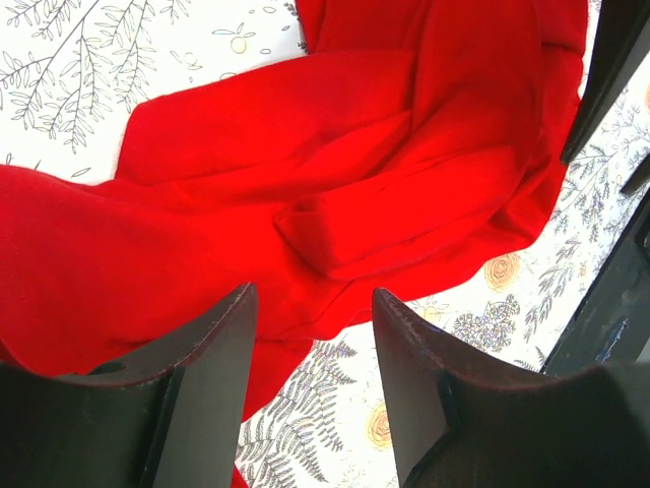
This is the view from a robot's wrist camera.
fingers to the red cloth at x=387, y=158 forward along the approach axis	0.09 meters
the red cloth at x=387, y=158 lateral offset from jaws	right by 0.04 meters
